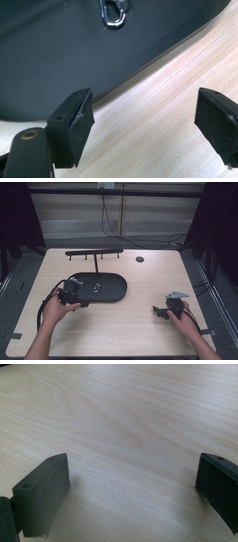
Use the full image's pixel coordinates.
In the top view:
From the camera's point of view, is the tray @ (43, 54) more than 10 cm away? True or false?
true
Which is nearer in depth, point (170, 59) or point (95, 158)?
The nearer one is point (95, 158).
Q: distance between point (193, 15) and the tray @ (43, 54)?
That's roughly 16.6 cm.
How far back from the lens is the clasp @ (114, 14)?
Close to 17.5 cm.
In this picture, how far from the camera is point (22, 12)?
16.8 cm from the camera.
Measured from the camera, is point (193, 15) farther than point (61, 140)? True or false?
true
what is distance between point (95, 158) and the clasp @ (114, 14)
Looks like 14.3 cm.
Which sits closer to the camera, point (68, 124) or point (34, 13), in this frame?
The nearer one is point (68, 124).
